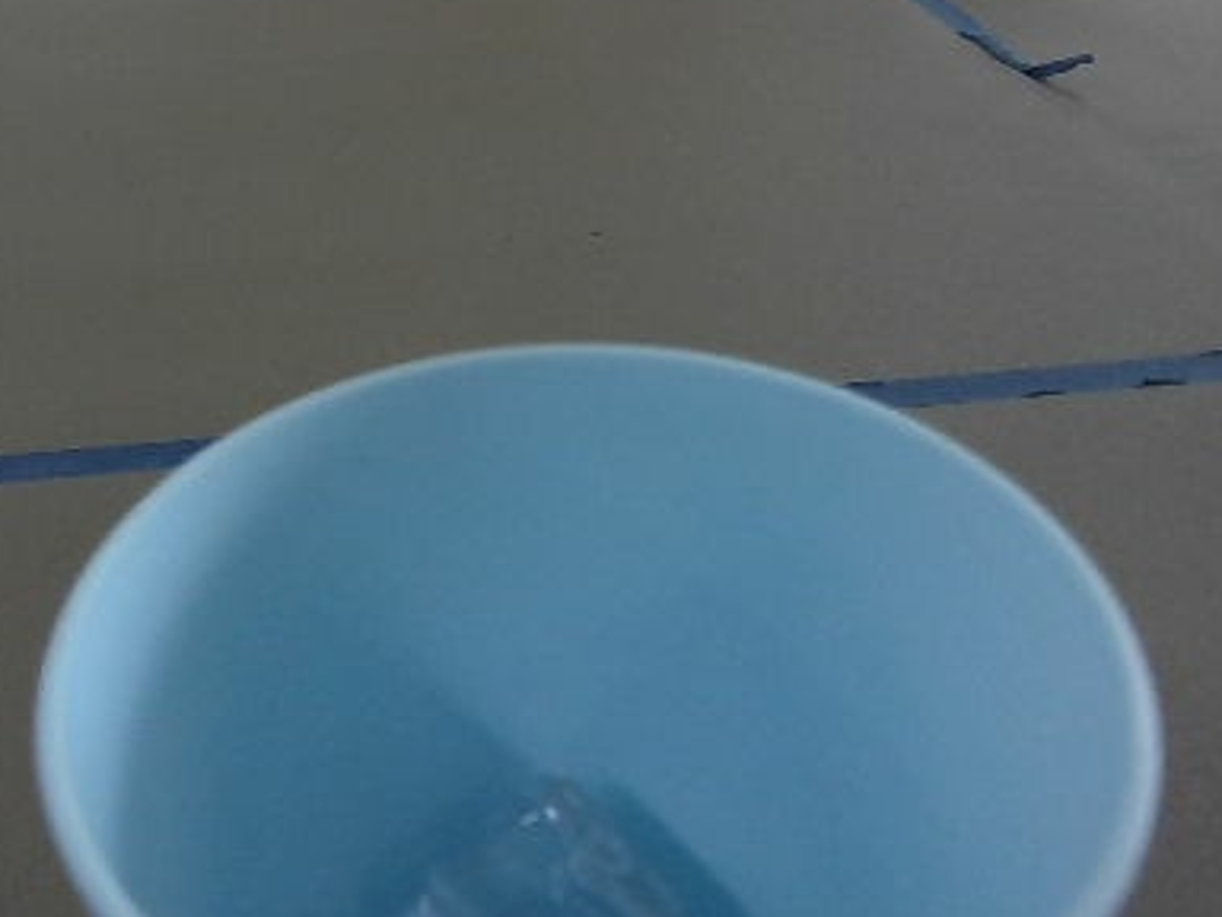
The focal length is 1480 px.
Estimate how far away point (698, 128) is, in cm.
42.2
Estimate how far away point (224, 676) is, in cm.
13.8
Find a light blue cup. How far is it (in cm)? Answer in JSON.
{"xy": [695, 584], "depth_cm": 15.0}
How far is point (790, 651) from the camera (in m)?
0.147
